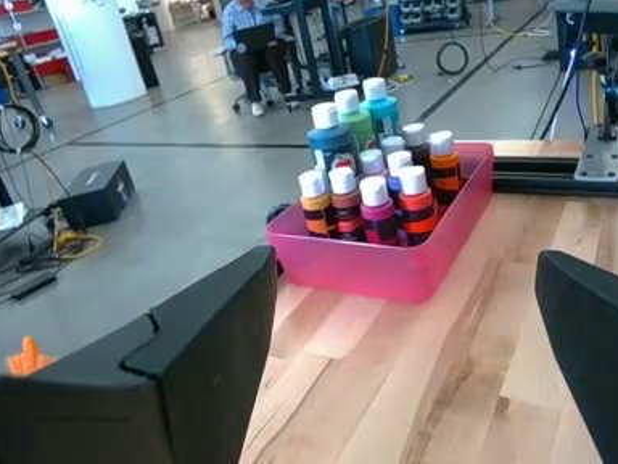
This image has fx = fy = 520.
In the direction the gripper is pointing, how far off is the white flip cap at (372,184)? [centimetres] Return JSON.
=> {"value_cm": 40.3}
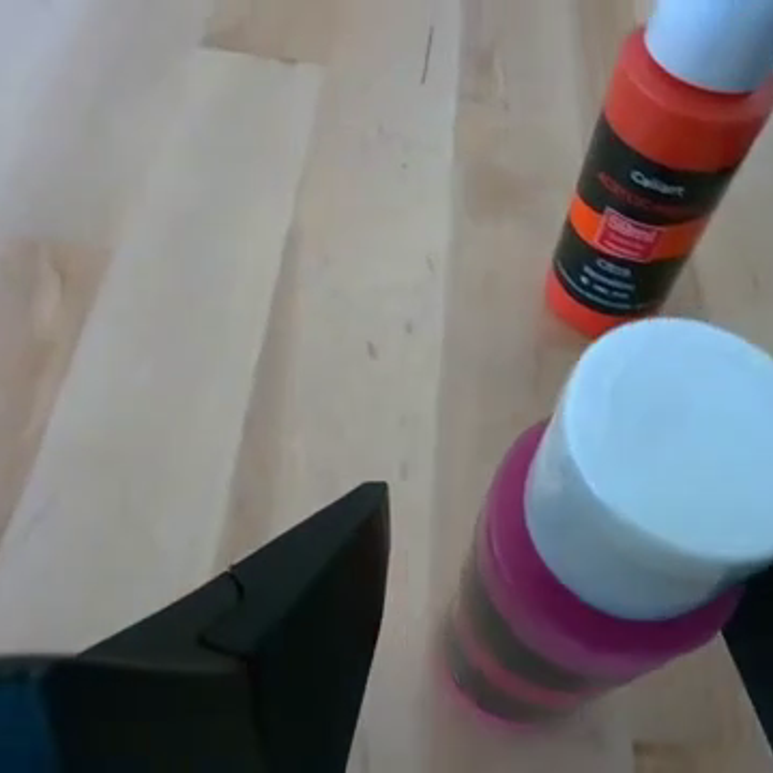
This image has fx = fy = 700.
In the direction the gripper is pointing, how far off is the orange paint bottle at (694,82)? [centimetres] Return JSON.
=> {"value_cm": 4.6}
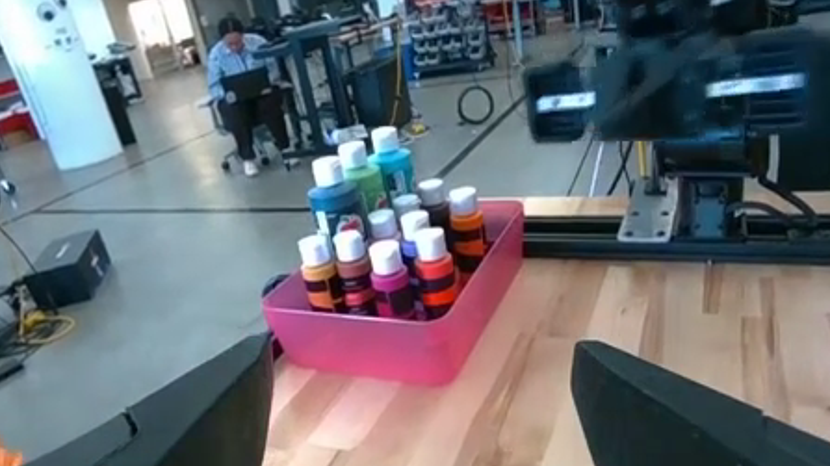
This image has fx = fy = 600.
In the direction the gripper is pointing, how far off is the white flip cap at (387,249)? [centimetres] Return JSON.
=> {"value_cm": 40.6}
